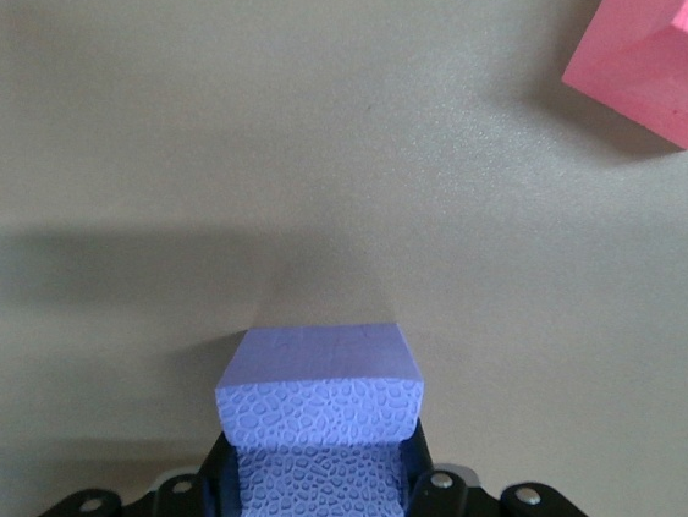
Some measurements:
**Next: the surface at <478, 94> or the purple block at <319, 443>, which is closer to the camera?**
the purple block at <319, 443>

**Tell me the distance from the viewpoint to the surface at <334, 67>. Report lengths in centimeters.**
roughly 17.6 centimeters

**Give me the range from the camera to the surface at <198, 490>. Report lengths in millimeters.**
roughly 112 millimeters

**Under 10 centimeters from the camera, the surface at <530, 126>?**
no

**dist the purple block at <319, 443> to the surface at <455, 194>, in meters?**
roughly 0.104 meters

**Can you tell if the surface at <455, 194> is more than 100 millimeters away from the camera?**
yes

